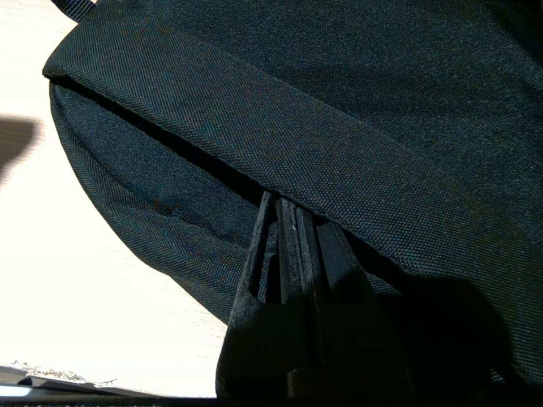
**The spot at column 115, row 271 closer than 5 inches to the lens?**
No

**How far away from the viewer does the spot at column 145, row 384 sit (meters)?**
Depth: 0.178 meters.

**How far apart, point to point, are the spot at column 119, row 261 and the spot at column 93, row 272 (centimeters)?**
They're about 1.5 centimeters apart.

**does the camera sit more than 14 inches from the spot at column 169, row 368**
No

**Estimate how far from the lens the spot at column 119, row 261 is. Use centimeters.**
The camera is 20.9 centimeters from the spot at column 119, row 261.

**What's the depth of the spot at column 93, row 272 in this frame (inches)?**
About 8.1 inches.

